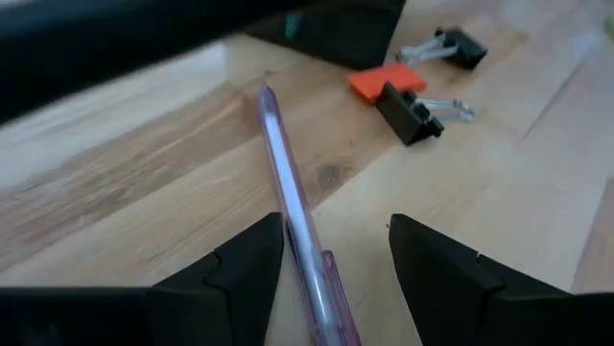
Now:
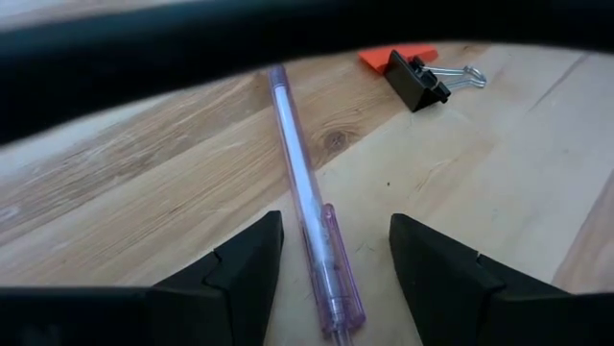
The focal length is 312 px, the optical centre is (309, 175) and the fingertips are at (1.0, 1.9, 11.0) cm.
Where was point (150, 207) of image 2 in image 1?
[123, 254]
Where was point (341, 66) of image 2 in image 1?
[332, 95]
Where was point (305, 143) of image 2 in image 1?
[298, 174]
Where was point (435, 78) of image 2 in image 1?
[427, 110]
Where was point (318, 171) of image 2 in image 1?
[313, 211]
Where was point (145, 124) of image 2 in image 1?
[117, 153]
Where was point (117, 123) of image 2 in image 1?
[84, 151]
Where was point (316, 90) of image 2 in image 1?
[308, 121]
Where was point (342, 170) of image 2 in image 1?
[339, 209]
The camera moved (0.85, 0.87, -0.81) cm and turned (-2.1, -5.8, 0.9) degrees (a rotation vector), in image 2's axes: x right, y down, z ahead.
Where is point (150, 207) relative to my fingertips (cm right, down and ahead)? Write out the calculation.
Match in image 1: (123, 254)
Lens distortion: small
With the camera's turn undone = (123, 254) rotated by (2.1, 5.8, -0.9) degrees = (166, 241)
Disparity in y = 241 - 207 = 34 px
Pixels from centre = 241 - 175 = 66 px
Depth = (focal length * move down - pixels from centre * move ahead) / disparity = (312 * 0.87 - 66 * (-0.81)) / 34 = (271.44 - (-53.46)) / 34 = 324.9 / 34 = 9.6 cm
Right of the camera = (x - centre x) * depth / focal length = (150 - 309) * 9.6 / 312 = -4.9 cm
Down from the camera = (y - centre y) * depth / focal length = (207 - 175) * 9.6 / 312 = 1.0 cm
From the fingertips = (right, down, depth) - fingertips = (-4.9, 1.0, 9.6) - (1.0, 1.9, 11.0) = (-5.9, -0.9, -1.4) cm
Is that point where the fingertips would close? no
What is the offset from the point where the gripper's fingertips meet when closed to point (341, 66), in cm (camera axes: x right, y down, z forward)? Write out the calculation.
Match in image 1: (332, 95)
Lens distortion: small
With the camera's turn undone = (332, 95) rotated by (2.1, 5.8, -0.9) degrees = (363, 81)
Disparity in x = 363 - 341 = 22 px
Pixels from centre = 363 - 309 = 54 px
Depth = (focal length * move right - pixels from centre * move ahead) / disparity = (312 * 0.85 - 54 * (-0.81)) / 22 = (265.2 - (-43.74)) / 22 = 308.94 / 22 = 14.0 cm
Right of the camera = (x - centre x) * depth / focal length = (341 - 309) * 14.0 / 312 = 1.4 cm
Down from the camera = (y - centre y) * depth / focal length = (66 - 175) * 14.0 / 312 = -4.9 cm
From the fingertips = (right, down, depth) - fingertips = (1.4, -4.9, 14.0) - (1.0, 1.9, 11.0) = (0.4, -6.8, 3.0) cm
Is that point where the fingertips would close? no
